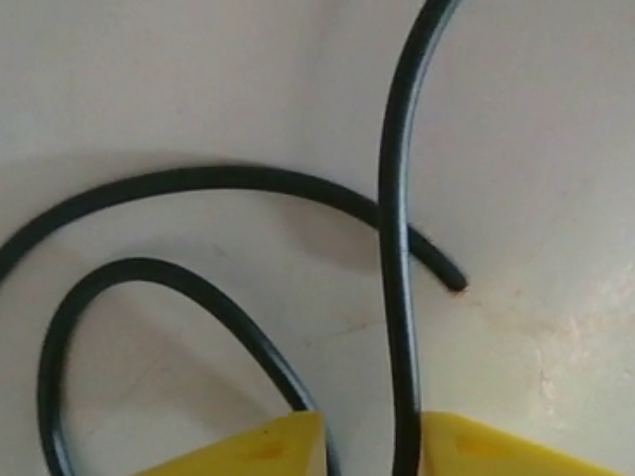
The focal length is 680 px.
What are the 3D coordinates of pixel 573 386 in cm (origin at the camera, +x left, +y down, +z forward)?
(-3.8, 2.2, 9.9)

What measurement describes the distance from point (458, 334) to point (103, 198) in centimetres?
5.3

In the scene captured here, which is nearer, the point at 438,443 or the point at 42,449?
the point at 438,443

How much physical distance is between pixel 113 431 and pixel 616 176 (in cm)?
8.2

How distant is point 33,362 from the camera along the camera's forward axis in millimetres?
103

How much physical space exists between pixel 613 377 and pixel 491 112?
0.142 feet

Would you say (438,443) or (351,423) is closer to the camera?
(438,443)

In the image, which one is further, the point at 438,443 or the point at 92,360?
the point at 92,360

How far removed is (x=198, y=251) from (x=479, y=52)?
46mm

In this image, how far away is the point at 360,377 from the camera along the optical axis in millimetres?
100

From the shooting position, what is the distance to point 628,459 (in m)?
0.10

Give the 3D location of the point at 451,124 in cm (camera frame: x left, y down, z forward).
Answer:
(-1.8, -1.5, 8.9)

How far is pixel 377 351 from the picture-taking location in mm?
99

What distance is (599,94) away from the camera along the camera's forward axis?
0.283ft

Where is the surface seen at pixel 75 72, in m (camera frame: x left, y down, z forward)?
(0.032, -0.022, 0.090)

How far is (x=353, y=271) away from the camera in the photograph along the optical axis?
0.314ft

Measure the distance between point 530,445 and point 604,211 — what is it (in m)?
0.03

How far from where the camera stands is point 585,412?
100 millimetres

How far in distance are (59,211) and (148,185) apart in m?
0.01

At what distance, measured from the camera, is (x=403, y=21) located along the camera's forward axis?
85 millimetres

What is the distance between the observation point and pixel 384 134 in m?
0.09
